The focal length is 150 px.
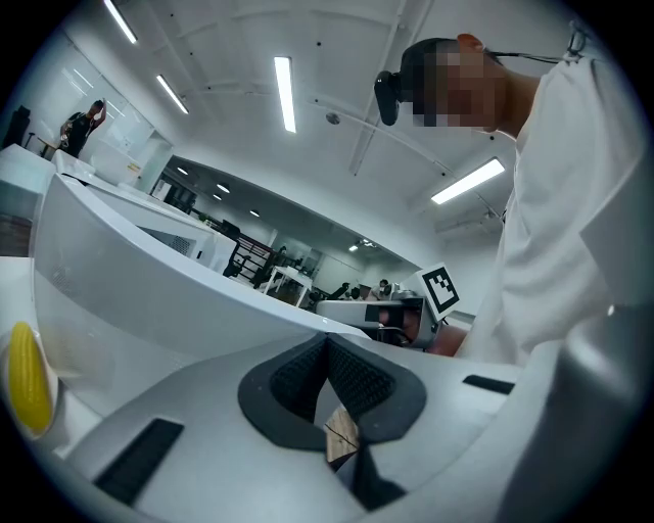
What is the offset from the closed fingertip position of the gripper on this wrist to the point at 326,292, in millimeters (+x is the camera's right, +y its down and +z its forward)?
(17, 1083, 4987)

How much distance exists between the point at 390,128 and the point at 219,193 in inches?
211.54

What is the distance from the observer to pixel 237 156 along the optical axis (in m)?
3.136

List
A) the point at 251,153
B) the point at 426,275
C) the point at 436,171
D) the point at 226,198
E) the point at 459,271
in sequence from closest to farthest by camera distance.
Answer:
the point at 426,275 → the point at 436,171 → the point at 459,271 → the point at 251,153 → the point at 226,198

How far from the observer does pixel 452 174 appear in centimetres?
166.1

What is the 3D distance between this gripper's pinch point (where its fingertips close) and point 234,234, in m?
2.121

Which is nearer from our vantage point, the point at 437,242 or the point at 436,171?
the point at 436,171

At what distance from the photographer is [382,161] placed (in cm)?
266.1

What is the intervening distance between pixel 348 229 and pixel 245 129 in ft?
12.491

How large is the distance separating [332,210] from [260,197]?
2742 mm

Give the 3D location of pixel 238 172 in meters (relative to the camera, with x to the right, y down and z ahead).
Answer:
(-2.106, -2.104, 3.162)

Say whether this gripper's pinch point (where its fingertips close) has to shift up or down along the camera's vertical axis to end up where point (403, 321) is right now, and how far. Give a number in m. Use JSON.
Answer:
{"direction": "down", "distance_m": 0.027}

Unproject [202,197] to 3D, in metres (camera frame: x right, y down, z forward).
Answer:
(-4.394, -2.196, 4.457)

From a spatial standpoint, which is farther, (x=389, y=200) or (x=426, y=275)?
(x=389, y=200)

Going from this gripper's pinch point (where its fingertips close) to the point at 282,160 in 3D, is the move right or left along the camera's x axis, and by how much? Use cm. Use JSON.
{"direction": "left", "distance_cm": 101.8}

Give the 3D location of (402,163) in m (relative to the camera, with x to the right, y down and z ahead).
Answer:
(1.432, -1.785, 2.459)

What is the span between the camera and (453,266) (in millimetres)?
2948

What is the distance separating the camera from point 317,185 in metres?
3.272

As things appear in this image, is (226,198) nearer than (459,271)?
No

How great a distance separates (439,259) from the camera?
11.126 feet

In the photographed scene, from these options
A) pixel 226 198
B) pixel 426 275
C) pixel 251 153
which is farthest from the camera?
pixel 226 198

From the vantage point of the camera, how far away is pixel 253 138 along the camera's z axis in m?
3.111

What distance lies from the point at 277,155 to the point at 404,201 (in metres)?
3.209

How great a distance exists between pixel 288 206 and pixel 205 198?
3.120 meters

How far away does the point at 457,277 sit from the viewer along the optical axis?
274.3 cm

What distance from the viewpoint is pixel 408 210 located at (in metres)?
3.344

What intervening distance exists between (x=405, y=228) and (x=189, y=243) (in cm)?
382.9
